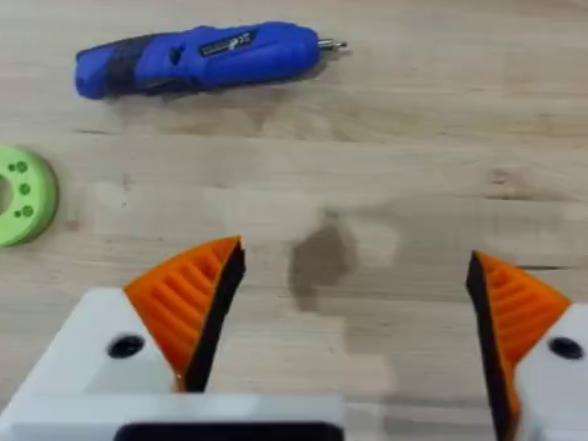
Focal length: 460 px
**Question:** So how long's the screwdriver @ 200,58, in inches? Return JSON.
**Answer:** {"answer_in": 9.0}

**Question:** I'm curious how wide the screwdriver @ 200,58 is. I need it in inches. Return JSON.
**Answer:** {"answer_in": 2.1}

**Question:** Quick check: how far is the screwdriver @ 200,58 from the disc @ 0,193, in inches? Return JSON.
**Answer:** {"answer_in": 8.6}

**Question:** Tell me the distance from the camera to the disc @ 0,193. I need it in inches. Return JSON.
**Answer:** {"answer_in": 15.9}

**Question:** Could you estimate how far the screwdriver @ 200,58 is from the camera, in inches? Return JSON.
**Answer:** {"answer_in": 14.5}

